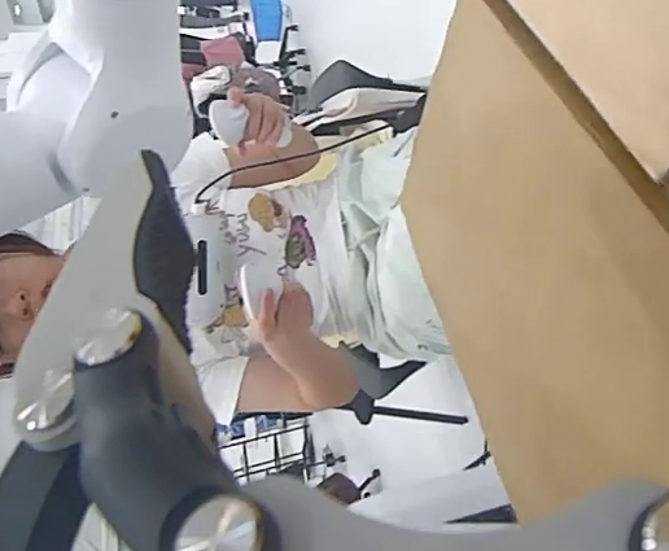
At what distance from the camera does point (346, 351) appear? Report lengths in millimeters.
The depth is 1071 mm.
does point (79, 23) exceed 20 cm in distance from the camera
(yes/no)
yes
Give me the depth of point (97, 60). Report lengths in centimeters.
That's 42.0 cm.
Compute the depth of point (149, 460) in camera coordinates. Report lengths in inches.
3.0 in.
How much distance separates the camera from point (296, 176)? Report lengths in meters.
The camera is 1.117 m from point (296, 176).
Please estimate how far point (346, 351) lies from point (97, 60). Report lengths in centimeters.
Roughly 72.1 cm in a straight line.
